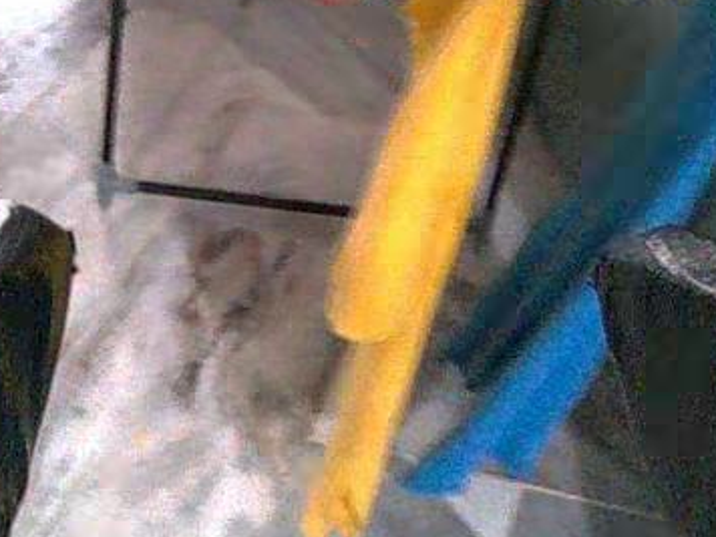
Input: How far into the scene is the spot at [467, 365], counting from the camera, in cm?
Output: 96.3 cm
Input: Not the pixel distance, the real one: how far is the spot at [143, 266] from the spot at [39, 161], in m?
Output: 0.238 m
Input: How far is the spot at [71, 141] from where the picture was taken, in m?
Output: 1.145 m
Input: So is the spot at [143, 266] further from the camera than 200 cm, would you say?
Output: No
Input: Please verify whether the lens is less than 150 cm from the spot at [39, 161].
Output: Yes
